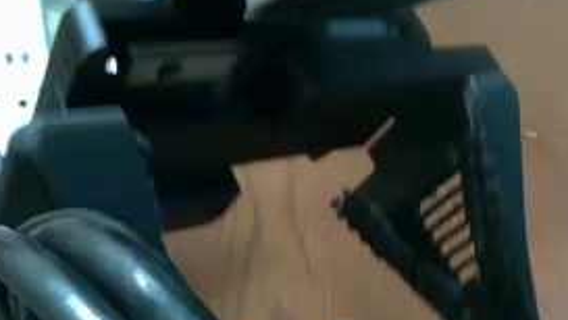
Question: I'm wondering how far point (96, 125) is from point (492, 308). Answer in cm. Round it. Leave out the unit.
Answer: 11

Question: Compute the depth of point (290, 136) in camera coordinates. Answer in cm. Round it. Leave out the unit.
Answer: 18

Question: I want the depth gap: how far behind point (481, 136) is point (342, 258), in cm? Round it. Leave out the unit.
Answer: 52

Question: How far apart, point to point, are point (244, 314) and point (481, 136), in cm? Round it. Leave out the unit.
Answer: 45

Question: Which lies at the greater depth: point (96, 125) or point (492, 308)?
Answer: point (492, 308)

Question: Is point (471, 3) less than 200 centimeters from the camera?
Answer: yes

Question: How long would a straight line from point (342, 258) to point (471, 3) be, in cm? Round it. Leave out the unit.
Answer: 48

Question: From this vantage point, how far off is point (244, 314), in cm? Round it. Leave out the unit.
Answer: 59

